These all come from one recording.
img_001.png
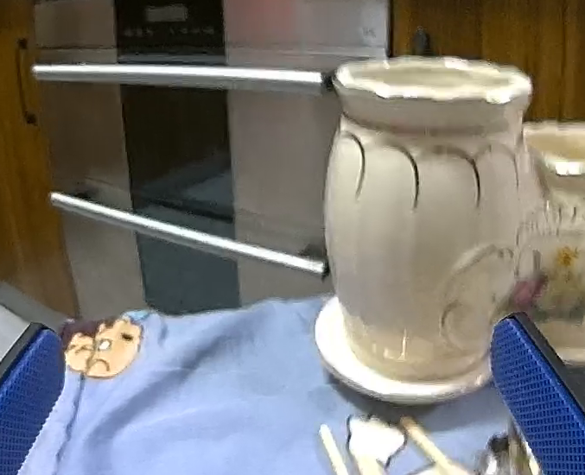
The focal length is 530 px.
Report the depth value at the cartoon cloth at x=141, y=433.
Around 224mm
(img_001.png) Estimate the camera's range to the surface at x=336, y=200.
Around 222mm
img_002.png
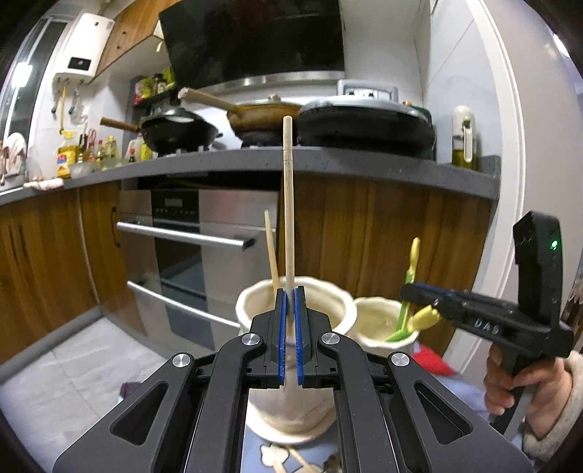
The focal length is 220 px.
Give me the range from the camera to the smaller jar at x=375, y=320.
Around 217mm
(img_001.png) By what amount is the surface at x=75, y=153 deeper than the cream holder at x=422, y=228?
Around 607mm
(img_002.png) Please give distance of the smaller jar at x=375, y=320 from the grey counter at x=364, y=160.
Around 261mm
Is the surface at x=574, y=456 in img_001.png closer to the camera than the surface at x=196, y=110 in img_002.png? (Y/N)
Y
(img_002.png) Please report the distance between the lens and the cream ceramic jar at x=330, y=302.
Around 170mm
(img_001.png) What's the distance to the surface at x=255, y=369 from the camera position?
Around 273mm
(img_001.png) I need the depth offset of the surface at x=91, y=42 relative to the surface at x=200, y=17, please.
Around 105mm
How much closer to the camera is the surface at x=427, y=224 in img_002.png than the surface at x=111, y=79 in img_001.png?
273mm
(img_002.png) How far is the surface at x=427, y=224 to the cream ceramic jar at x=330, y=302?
Around 312mm
